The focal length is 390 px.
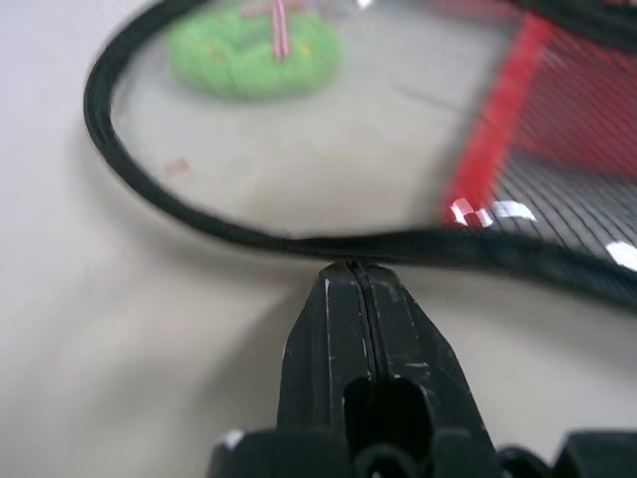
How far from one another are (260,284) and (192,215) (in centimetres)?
2.6

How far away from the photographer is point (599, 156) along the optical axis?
11.8 centimetres

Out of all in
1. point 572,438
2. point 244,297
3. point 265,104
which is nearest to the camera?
point 572,438

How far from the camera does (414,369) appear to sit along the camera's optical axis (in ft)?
0.197

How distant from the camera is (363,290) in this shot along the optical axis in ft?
0.243

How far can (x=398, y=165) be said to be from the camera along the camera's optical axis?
12.0cm

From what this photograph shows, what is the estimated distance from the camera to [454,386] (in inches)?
2.37

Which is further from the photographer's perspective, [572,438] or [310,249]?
[310,249]

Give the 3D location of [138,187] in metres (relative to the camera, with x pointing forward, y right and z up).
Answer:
(0.105, -0.048, 0.015)

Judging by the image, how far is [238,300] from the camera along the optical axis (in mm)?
94

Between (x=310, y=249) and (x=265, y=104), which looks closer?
(x=310, y=249)

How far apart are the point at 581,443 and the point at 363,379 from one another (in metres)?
0.030

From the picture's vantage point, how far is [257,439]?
51 mm

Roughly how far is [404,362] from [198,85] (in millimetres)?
118

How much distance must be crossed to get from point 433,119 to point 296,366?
9.9cm

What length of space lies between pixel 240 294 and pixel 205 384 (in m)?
0.022

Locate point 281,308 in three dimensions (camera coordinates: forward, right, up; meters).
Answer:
(0.092, -0.009, -0.016)

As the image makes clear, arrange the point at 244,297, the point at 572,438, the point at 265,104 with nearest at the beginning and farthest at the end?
the point at 572,438 → the point at 244,297 → the point at 265,104

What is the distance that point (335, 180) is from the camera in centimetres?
11.7

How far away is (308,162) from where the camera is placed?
0.122 m

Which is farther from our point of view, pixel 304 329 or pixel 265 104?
pixel 265 104

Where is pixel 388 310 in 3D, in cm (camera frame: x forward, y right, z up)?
(7.0, 1.2, -1.2)

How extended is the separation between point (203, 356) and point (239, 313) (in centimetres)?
1.3
